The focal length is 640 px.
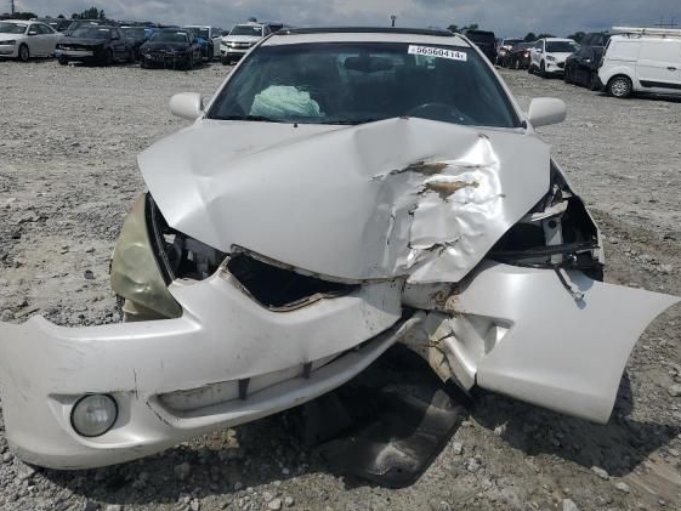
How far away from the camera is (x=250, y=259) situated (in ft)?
8.21

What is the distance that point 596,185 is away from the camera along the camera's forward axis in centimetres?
737

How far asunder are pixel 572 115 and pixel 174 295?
1340cm

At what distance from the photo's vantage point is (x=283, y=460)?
2567mm

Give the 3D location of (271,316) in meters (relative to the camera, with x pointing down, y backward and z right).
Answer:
(0.20, -2.16, -0.23)

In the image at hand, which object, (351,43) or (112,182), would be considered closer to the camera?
(351,43)

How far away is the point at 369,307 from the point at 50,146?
7309 mm

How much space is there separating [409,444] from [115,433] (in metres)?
1.16

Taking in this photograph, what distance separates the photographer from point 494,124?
11.3ft

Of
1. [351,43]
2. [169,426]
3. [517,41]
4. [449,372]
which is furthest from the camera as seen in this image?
[517,41]

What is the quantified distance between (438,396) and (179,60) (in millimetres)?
22066

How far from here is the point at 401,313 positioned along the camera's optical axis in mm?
2432

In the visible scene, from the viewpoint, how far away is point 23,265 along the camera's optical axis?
4393 mm

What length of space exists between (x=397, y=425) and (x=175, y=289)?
44.7 inches

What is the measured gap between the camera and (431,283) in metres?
2.41

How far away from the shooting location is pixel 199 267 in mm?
2550

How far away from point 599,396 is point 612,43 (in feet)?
59.1

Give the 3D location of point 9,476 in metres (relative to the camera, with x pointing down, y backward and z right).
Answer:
(0.83, -2.44, -1.24)

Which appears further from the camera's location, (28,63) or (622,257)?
(28,63)

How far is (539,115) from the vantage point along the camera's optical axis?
154 inches

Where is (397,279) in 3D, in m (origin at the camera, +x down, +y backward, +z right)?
(0.09, -2.40, 0.21)

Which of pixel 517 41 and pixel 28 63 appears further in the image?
pixel 517 41

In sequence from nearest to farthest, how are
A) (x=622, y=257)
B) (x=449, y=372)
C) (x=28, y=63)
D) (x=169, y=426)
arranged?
(x=169, y=426) → (x=449, y=372) → (x=622, y=257) → (x=28, y=63)
